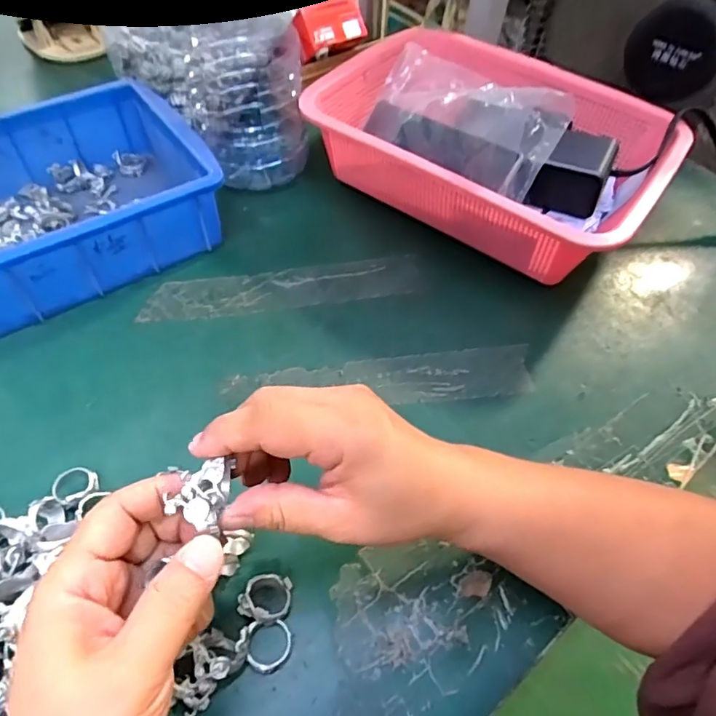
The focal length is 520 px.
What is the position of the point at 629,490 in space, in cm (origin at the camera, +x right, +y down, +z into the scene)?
(14.9, 7.2, 28.2)

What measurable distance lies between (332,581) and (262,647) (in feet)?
0.166

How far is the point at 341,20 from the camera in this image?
506mm

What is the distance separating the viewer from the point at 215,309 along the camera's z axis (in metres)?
0.413

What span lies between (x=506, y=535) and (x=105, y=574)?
174 millimetres

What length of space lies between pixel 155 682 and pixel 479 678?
175 millimetres

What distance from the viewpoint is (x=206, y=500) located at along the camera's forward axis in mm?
216

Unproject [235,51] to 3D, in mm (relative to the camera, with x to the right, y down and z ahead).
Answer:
(-119, -298, 500)

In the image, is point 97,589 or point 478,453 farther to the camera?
point 478,453

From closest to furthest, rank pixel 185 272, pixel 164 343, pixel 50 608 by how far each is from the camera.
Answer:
pixel 50 608 < pixel 164 343 < pixel 185 272

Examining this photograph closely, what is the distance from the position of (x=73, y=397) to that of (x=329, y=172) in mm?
310

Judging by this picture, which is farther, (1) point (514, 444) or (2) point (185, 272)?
(2) point (185, 272)

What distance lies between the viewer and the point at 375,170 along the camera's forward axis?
0.455 m

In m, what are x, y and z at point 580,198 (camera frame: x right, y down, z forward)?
(0.194, -0.139, 0.449)

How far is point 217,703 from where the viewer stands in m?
0.268

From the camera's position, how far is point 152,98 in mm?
461

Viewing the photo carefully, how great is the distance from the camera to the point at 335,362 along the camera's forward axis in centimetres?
39.1

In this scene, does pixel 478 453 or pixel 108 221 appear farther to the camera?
pixel 108 221

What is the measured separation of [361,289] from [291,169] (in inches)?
6.25

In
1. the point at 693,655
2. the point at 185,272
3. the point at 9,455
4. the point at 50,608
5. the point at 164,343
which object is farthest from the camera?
the point at 185,272

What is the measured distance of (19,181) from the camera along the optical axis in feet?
1.532

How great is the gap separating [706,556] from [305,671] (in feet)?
0.699

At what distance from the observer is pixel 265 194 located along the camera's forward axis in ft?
1.615
